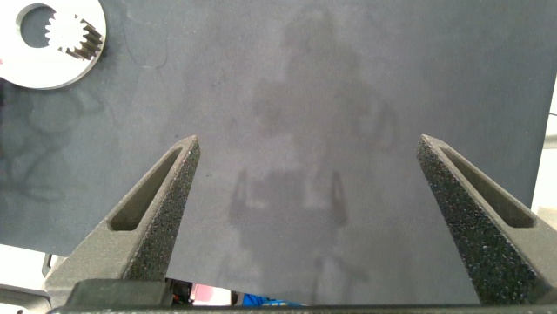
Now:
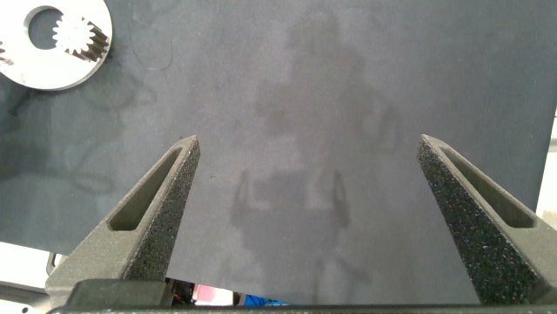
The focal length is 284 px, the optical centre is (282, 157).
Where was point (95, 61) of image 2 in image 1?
[89, 59]
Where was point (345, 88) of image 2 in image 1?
[341, 86]
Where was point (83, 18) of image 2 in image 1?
[76, 16]
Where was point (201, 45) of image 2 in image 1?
[196, 43]
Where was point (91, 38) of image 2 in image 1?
[85, 36]
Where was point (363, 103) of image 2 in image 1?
[359, 100]
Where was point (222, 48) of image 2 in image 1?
[217, 46]
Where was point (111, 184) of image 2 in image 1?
[106, 184]
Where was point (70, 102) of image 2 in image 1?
[64, 101]
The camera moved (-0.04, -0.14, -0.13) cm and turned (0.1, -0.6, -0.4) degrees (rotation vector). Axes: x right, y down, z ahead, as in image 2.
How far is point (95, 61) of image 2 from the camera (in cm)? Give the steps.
Match in image 1: (89, 59)
Lens distortion: small
With the camera's turn undone = (89, 59) rotated by (-0.1, 0.6, 0.4) degrees = (94, 59)
Parallax in y = 59 − 61 = -2 px, too small to triangulate
Depth by eye ≈ 31.6 cm
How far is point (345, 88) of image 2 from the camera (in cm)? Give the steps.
Match in image 1: (341, 86)
Lens distortion: small
With the camera's turn undone = (341, 86) rotated by (-0.1, 0.6, 0.4) degrees = (345, 87)
Parallax in y = 87 − 88 = -1 px, too small to triangulate
Depth by eye ≈ 32.9 cm
